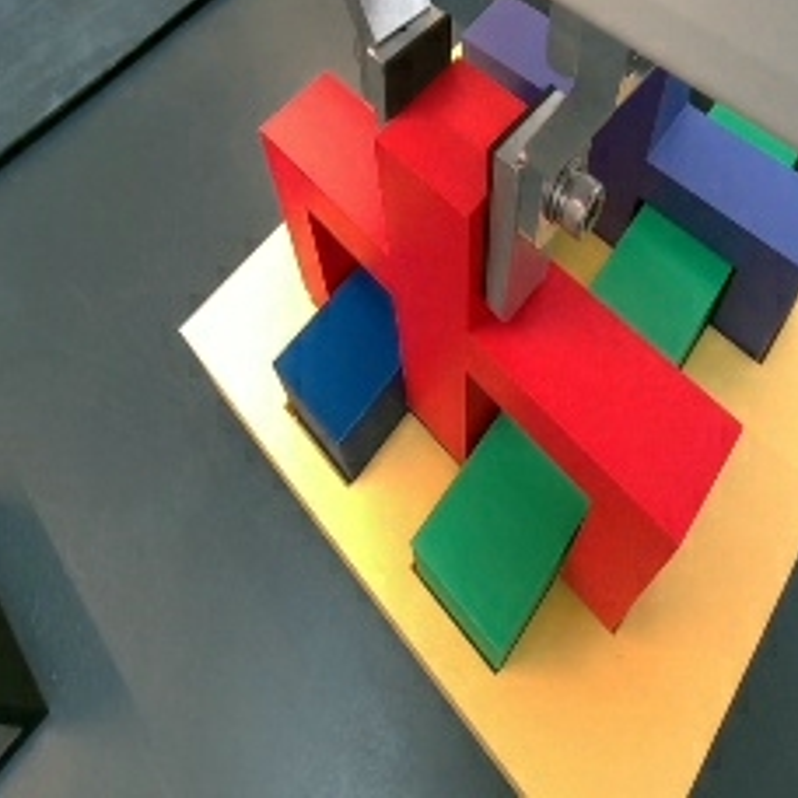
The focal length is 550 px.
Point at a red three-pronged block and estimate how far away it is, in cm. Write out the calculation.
Pixel: (400, 197)
Edges: (316, 84), (692, 517)
Size in pixels = √((692 - 316)² + (517 - 84)²) = 573 px
True size ≈ 16.3 cm
Distance from the camera = focal length × true size / size in pixels = 550 × 16.3 / 573 = 15.6 cm
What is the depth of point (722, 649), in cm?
17.7
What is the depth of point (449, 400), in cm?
18.6
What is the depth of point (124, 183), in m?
0.35
